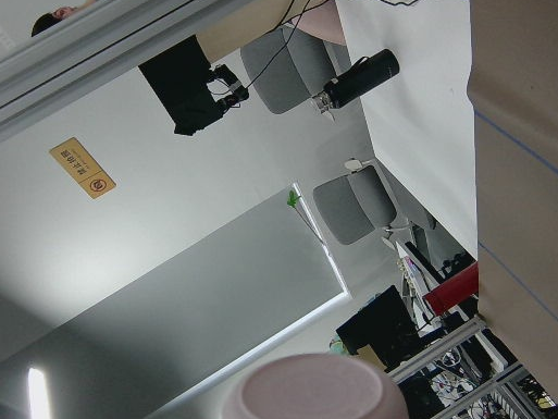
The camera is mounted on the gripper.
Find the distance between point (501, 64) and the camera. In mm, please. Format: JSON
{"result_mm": 666}

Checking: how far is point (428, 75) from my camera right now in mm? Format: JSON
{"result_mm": 1112}

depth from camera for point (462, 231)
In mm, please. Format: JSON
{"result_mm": 1444}

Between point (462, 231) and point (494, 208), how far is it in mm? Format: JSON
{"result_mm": 526}

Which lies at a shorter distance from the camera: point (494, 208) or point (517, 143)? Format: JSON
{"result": "point (517, 143)"}

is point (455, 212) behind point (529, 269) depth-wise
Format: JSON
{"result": true}

